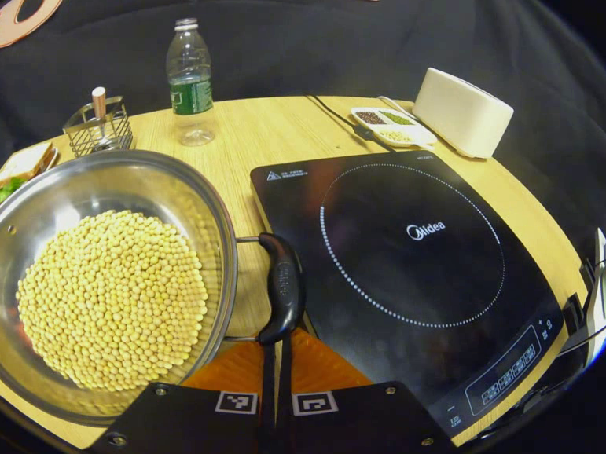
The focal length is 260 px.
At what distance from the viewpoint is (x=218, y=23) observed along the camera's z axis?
325mm

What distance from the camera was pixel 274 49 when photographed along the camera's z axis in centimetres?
41.6

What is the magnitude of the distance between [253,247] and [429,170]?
212mm

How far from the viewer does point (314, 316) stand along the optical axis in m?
0.132

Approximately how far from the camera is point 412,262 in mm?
164

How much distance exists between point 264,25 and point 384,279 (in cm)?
56.5

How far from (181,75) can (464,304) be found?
0.403 m

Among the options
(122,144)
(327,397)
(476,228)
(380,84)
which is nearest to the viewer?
(327,397)

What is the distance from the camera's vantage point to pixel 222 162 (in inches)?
11.96

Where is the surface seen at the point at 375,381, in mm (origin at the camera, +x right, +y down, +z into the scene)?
(42, 94, 107)

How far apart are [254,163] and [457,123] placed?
1.190 feet

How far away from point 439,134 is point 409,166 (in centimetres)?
25.7

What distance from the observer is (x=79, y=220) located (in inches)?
6.84

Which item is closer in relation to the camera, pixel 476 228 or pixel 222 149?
pixel 476 228

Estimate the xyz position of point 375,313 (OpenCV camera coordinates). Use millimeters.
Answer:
(44, 58, 137)

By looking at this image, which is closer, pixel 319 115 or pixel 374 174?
pixel 374 174

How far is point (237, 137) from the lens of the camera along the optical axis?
35.1 centimetres

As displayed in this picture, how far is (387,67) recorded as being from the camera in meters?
0.507

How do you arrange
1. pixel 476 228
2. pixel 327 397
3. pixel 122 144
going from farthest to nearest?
pixel 122 144
pixel 476 228
pixel 327 397

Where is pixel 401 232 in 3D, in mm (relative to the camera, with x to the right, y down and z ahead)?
(76, 5, 183)

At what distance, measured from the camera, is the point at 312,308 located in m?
0.136

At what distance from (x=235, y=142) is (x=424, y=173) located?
262 millimetres

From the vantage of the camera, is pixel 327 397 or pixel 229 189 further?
pixel 229 189
